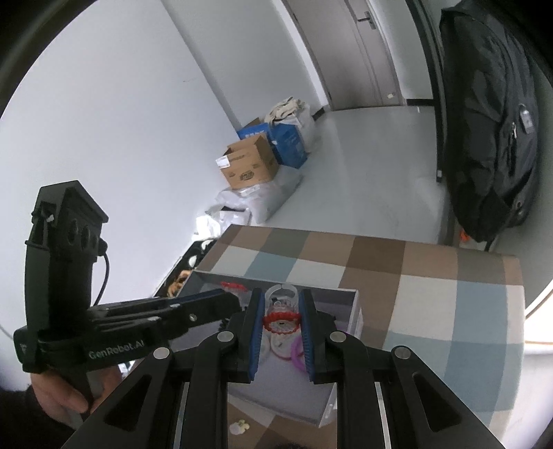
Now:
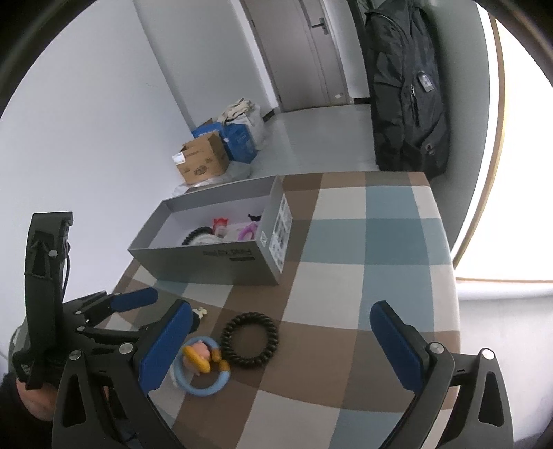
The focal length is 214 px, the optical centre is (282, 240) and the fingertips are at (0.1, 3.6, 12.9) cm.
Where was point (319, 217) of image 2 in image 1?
[397, 330]
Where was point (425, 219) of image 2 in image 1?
[511, 345]
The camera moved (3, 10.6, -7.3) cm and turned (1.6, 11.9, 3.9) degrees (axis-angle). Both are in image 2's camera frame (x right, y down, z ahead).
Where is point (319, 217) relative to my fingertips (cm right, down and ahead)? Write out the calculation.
Match in image 1: (397, 330)
Lens distortion: too large to triangulate
Estimated depth: about 25.0 cm
Right of the camera = (x - centre x) * depth / focal length = (319 - 282) * 25.0 / 214 = 4.3 cm
Down from the camera = (y - centre y) * depth / focal length = (217 - 240) * 25.0 / 214 = -2.7 cm
From the fingertips = (right, down, depth) - fingertips = (4.3, -2.7, 25.0) - (0.1, 3.6, 12.9) = (4.2, -6.3, 12.1) cm
Is that point where the fingertips would close? no
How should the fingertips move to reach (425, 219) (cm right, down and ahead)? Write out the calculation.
Match in image 1: (511, 345)
Lens distortion: too large to triangulate
Estimated depth: about 19.7 cm
Right of the camera: about 15.8 cm
Down from the camera: about -2.3 cm
From the fingertips = (right, down, depth) - fingertips = (15.8, -2.3, 19.7) - (0.1, 3.6, 12.9) = (15.7, -5.9, 6.8) cm
Is that point where the fingertips would close? no
